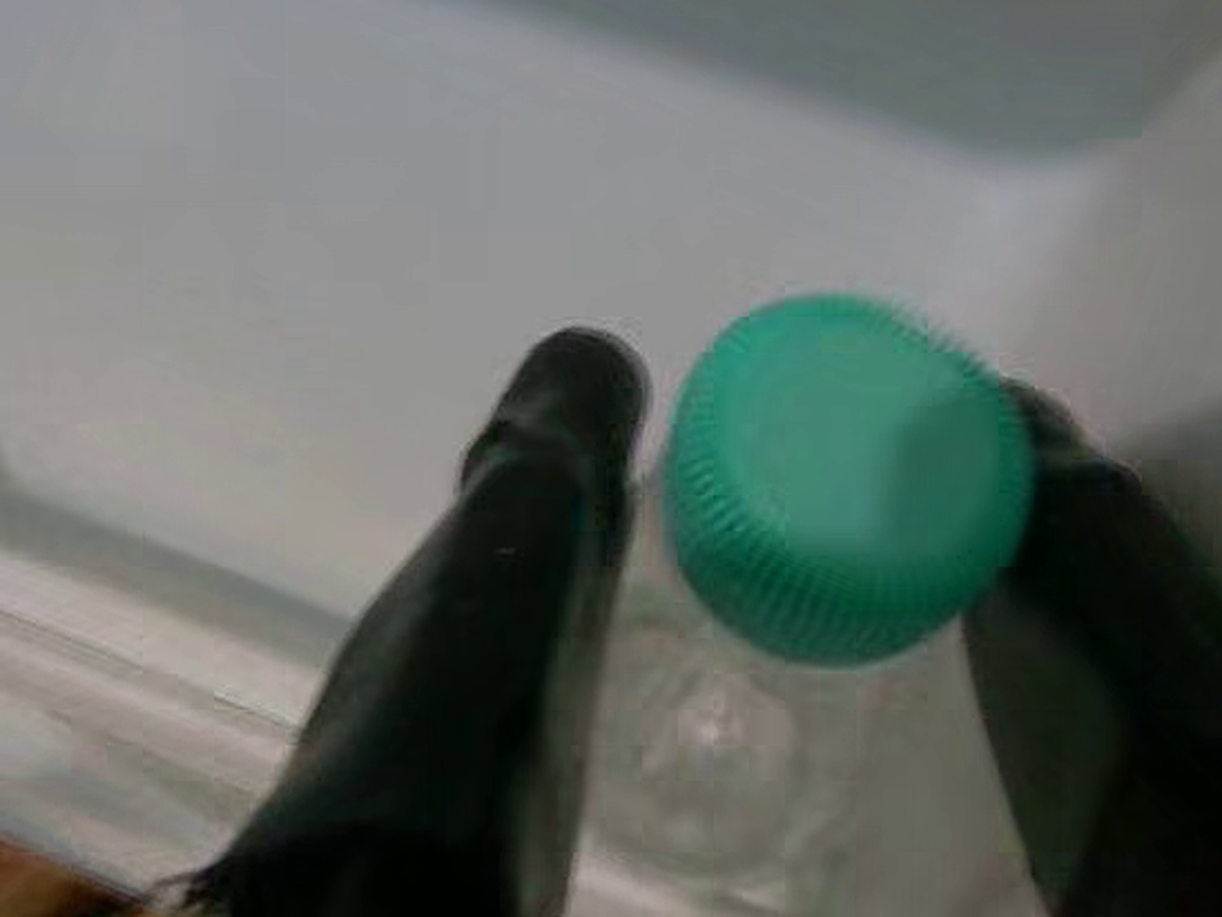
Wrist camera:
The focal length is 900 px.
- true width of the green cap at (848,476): 3 centimetres.
